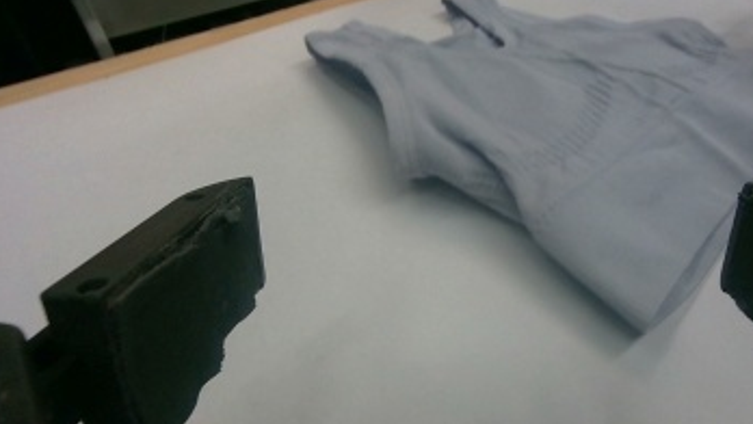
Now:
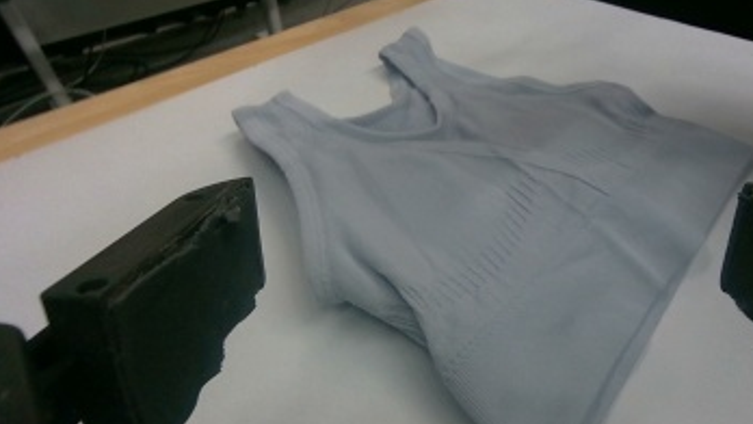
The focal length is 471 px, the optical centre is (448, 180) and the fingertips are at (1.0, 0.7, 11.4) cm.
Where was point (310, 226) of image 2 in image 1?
[393, 104]
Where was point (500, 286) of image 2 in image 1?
[586, 160]
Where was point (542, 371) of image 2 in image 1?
[634, 232]
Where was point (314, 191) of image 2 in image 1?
[394, 79]
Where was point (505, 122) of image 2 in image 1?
[572, 47]
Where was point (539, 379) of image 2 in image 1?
[632, 238]
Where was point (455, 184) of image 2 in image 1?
[532, 80]
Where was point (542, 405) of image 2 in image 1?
[636, 259]
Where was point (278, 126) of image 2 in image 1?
[350, 43]
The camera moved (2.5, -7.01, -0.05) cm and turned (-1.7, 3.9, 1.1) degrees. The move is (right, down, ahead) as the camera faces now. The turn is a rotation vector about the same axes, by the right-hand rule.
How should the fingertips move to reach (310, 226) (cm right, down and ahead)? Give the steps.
Match in image 1: (393, 104)
Lens distortion: small
Without the rotation = (393, 104) rotated by (1.7, -3.9, -1.1) degrees = (358, 90)
Disparity in y = 90 − 226 = -136 px
Pixels from centre = 90 − 180 = -90 px
Depth = (focal length × move down − pixels from centre × move ahead) / disparity = (471 × (-7.01) − (-90) × (-0.05)) / (-136) = (-3301.71 − 4.5) / (-136) = -3306.21 / (-136) = 24.3 cm
Right of the camera = (x − centre x) × depth / focal length = (310 − 448) × 24.3 / 471 = -7.1 cm
Down from the camera = (y − centre y) × depth / focal length = (226 − 180) × 24.3 / 471 = 2.4 cm
Offset = (right, down, depth) − fingertips = (-7.1, 2.4, 24.3) − (1.0, 0.7, 11.4) = (-8.1, 1.7, 12.9) cm
Is that point where the fingertips would close? no
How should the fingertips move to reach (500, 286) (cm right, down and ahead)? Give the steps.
Match in image 1: (586, 160)
Lens distortion: small
Without the rotation = (586, 160) rotated by (1.7, -3.9, -1.1) degrees = (551, 144)
Disparity in y = 144 − 286 = -142 px
Pixels from centre = 144 − 180 = -36 px
Depth = (focal length × move down − pixels from centre × move ahead) / disparity = (471 × (-7.01) − (-36) × (-0.05)) / (-142) = (-3301.71 − 1.8) / (-142) = -3303.51 / (-142) = 23.3 cm
Right of the camera = (x − centre x) × depth / focal length = (500 − 448) × 23.3 / 471 = 2.6 cm
Down from the camera = (y − centre y) × depth / focal length = (286 − 180) × 23.3 / 471 = 5.2 cm
Offset = (right, down, depth) − fingertips = (2.6, 5.2, 23.3) − (1.0, 0.7, 11.4) = (1.6, 4.5, 11.9) cm
Is that point where the fingertips would close? no
